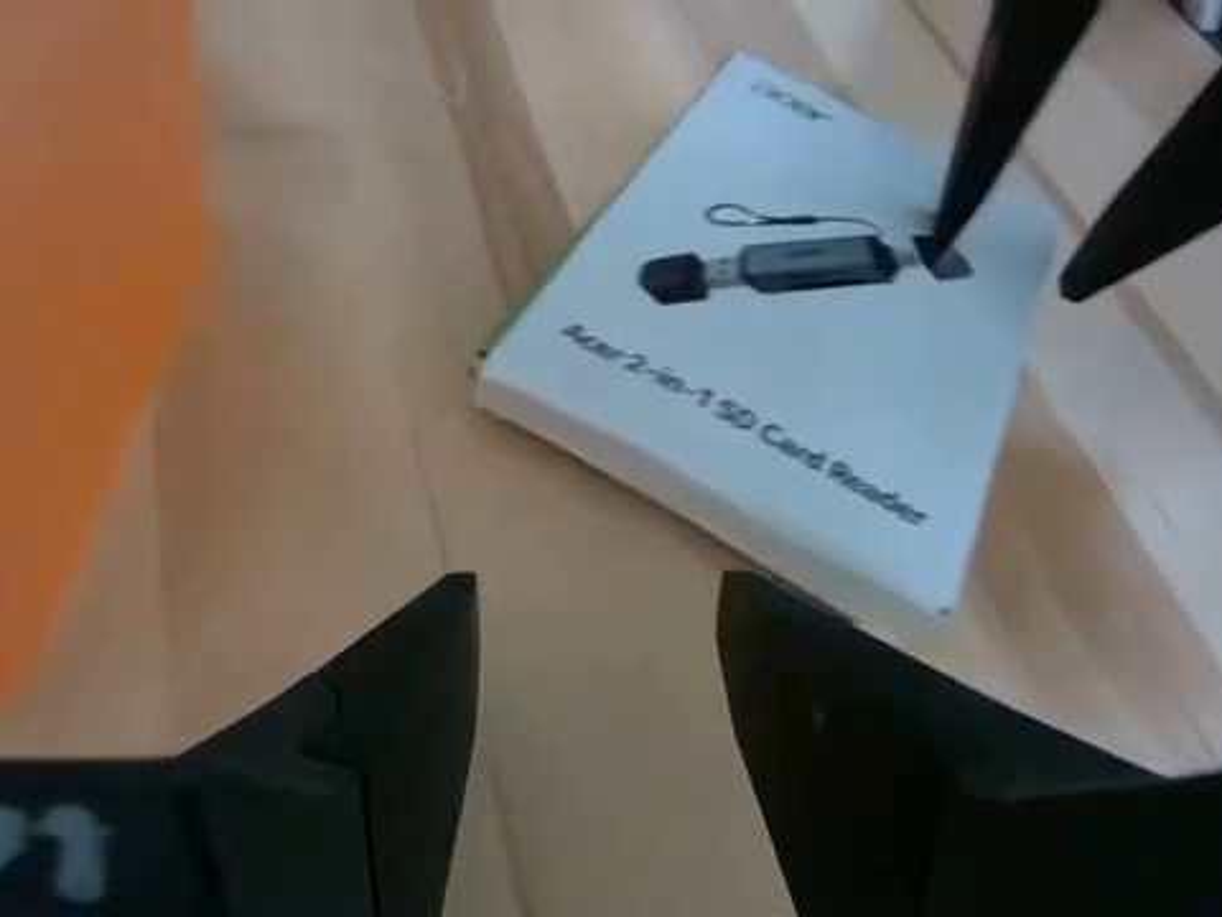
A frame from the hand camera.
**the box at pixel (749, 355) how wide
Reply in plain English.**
I'd put it at 91 millimetres.

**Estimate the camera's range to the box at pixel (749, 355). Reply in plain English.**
Roughly 157 millimetres from the viewpoint.

